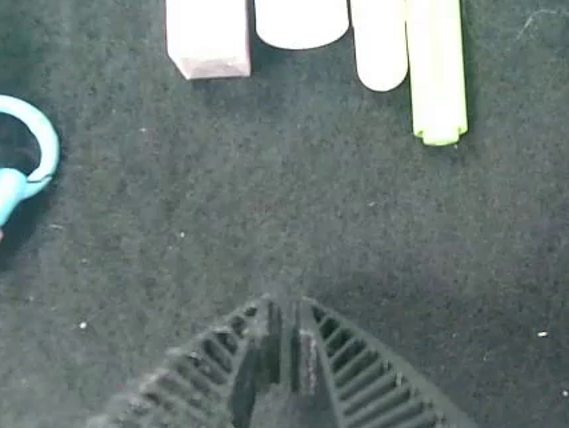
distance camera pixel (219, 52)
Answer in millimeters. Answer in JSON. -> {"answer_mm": 142}
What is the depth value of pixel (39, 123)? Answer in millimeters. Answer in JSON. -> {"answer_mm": 151}
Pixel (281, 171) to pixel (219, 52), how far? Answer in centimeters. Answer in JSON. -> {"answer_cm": 3.1}
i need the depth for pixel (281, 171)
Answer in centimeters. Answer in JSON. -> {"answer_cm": 15.0}
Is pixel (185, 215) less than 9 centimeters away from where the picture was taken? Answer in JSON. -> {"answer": false}
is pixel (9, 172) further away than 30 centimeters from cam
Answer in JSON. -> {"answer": false}
